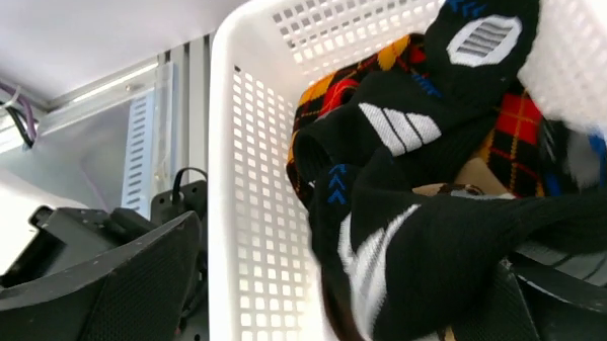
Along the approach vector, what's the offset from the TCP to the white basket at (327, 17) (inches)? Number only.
9.3
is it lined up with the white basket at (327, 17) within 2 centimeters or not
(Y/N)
N
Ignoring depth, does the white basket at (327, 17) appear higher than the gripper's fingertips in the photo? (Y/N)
Y
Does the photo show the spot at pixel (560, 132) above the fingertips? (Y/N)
Y
